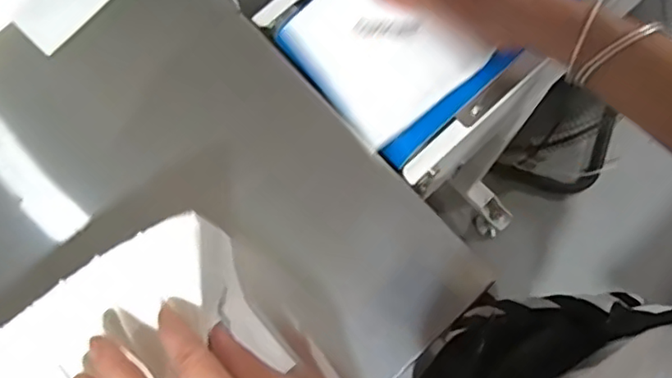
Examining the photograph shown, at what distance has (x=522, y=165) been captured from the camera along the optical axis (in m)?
1.303

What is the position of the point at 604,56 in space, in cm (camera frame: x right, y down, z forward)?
(17.8, -8.8, 39.4)

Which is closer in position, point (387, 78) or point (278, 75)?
point (387, 78)

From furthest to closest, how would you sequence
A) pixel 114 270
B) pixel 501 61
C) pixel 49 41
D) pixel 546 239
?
pixel 546 239, pixel 49 41, pixel 501 61, pixel 114 270

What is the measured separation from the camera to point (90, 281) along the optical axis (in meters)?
0.368

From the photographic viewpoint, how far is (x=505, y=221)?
124.9cm

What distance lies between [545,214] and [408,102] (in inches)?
38.52

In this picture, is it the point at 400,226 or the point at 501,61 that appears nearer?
the point at 501,61

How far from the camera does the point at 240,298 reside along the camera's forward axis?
0.451 m

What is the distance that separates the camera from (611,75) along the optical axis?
0.397m

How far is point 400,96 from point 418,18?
0.201 feet

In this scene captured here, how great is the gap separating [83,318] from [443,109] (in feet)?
0.977

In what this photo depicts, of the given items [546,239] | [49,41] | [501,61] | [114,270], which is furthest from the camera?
[546,239]

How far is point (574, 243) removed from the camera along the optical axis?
4.901 feet

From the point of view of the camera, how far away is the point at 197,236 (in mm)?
374

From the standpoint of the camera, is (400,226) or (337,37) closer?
(337,37)

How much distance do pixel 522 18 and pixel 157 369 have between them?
1.052 feet

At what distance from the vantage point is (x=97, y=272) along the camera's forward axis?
369mm

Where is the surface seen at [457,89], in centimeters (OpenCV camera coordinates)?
(9.6, -7.8, 47.5)

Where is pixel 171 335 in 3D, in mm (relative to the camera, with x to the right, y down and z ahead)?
(-87, 78, 336)

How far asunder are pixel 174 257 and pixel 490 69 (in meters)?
0.267

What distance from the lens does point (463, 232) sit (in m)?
1.344
